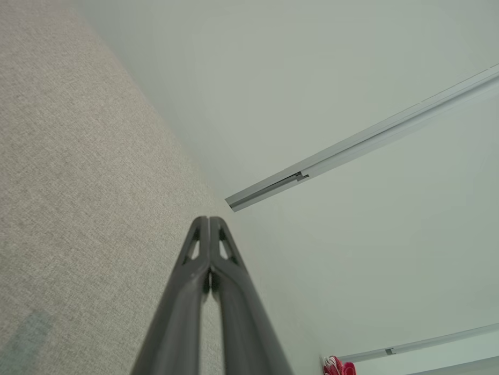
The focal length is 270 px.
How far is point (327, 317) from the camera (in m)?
1.050
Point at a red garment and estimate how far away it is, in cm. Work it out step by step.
Position in the image: (340, 372)
Edge pixels: (323, 371), (355, 371)
Span in pixels = 355 - 323 = 32 px
Actual span: about 5.9 cm
Distance = focal length * actual span / span in pixels = 270 * 5.9 / 32 = 49.8 cm
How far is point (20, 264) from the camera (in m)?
0.151
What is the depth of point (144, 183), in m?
0.280
